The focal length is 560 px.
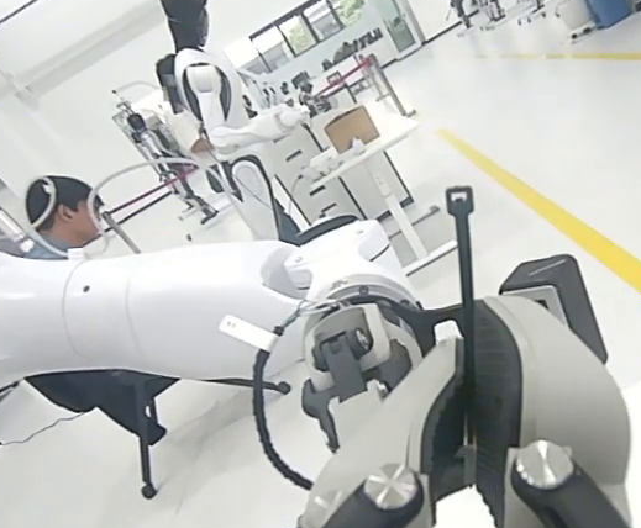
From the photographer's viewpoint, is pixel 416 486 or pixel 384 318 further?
pixel 384 318

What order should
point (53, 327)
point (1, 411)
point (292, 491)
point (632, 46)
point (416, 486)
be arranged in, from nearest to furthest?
1. point (416, 486)
2. point (53, 327)
3. point (292, 491)
4. point (632, 46)
5. point (1, 411)

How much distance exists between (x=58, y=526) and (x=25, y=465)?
106.4cm

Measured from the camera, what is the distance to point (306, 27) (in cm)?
640.4

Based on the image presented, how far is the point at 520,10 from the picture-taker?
5953mm

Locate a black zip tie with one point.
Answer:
(463, 269)

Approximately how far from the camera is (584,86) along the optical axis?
12.352 ft

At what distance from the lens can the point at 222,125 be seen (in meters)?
2.750

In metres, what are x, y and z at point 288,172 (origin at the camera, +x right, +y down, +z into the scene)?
(-0.123, -0.473, 3.201)

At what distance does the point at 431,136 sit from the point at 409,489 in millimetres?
4925

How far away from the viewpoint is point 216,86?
2.691m

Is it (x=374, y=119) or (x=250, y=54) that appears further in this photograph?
(x=250, y=54)

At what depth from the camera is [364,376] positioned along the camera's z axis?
0.758 feet

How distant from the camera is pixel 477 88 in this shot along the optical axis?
527.1cm

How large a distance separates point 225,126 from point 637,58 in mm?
2908

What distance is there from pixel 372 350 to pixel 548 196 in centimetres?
262.8

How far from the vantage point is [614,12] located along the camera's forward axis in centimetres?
459.9

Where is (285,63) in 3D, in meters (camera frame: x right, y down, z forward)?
(-0.251, -2.082, 6.457)
